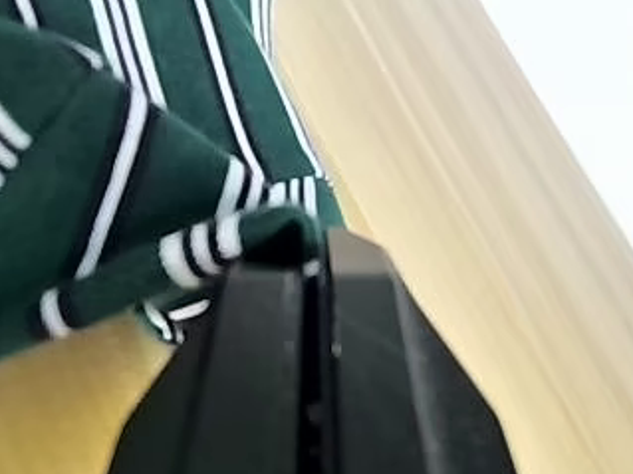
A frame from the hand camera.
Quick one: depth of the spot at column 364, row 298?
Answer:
About 74 mm
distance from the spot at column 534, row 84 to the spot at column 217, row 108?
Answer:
About 587 mm
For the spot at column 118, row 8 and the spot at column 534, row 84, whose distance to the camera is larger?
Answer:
The spot at column 534, row 84
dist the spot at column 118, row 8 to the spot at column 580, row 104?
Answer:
About 606 mm
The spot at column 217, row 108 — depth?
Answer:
About 150 mm
